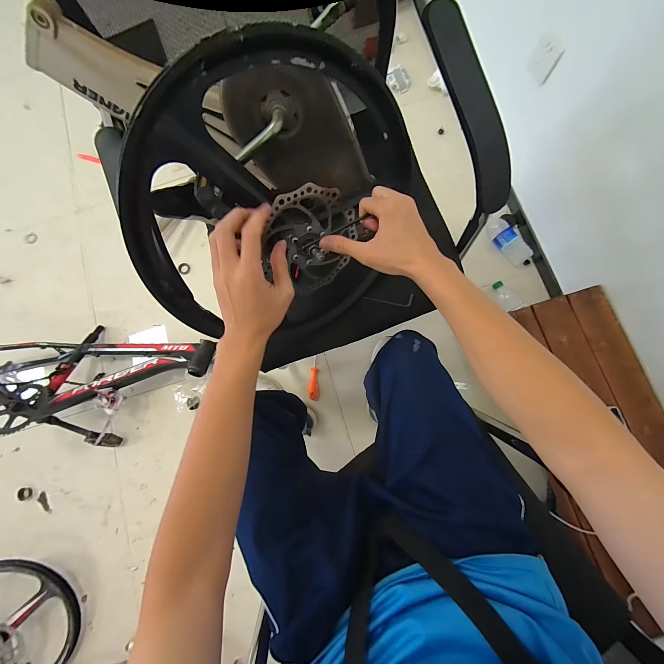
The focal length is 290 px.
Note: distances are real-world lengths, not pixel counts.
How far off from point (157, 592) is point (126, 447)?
3.281 ft

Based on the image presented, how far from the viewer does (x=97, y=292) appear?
1.161 metres

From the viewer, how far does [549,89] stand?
0.769 meters

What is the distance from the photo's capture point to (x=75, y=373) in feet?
3.369

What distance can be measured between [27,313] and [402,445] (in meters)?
1.658

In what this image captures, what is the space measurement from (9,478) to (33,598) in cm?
43.8

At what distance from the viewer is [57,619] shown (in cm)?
95.0

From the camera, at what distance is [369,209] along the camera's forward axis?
0.347 metres

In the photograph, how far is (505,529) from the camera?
390mm

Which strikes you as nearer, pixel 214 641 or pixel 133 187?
pixel 214 641

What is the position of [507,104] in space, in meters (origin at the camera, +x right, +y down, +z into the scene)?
(0.535, -0.693, 0.871)

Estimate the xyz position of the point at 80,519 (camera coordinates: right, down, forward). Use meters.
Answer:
(-0.902, 0.674, 1.026)

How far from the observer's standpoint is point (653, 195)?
626mm

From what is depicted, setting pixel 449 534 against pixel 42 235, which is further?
pixel 42 235

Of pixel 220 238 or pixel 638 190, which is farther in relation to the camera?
pixel 638 190

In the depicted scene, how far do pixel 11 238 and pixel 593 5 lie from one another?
2.075 meters

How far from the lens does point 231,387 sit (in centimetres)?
30.7

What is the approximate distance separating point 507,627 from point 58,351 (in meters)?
1.428

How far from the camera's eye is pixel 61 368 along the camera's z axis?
0.973 meters

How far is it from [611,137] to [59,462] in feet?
6.508

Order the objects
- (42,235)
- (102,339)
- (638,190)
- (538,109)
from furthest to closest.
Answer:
1. (42,235)
2. (102,339)
3. (538,109)
4. (638,190)

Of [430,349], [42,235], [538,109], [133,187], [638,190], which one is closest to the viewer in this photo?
[133,187]

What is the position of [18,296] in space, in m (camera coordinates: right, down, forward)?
(-1.343, -0.152, 1.223)
